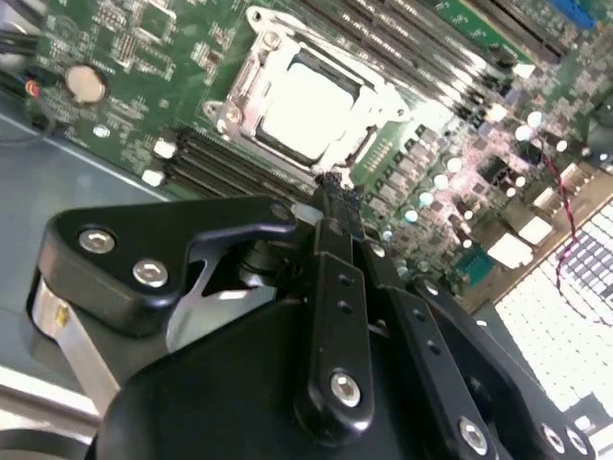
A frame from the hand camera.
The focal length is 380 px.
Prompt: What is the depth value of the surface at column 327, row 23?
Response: It's 19.5 cm away.

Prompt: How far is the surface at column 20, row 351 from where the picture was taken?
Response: 12.2 cm or so.

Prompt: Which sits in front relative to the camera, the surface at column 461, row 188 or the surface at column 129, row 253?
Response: The surface at column 129, row 253.

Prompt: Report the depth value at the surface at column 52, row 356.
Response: Maybe 8.0 cm.

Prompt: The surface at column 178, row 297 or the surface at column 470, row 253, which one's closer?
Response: Closer: the surface at column 178, row 297

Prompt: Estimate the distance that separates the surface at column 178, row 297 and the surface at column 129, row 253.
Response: About 1.3 cm.

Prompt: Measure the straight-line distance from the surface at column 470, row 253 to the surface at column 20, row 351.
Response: Somewhere around 25.2 cm.

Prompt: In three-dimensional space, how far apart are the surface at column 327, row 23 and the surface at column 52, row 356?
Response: Roughly 18.8 cm.

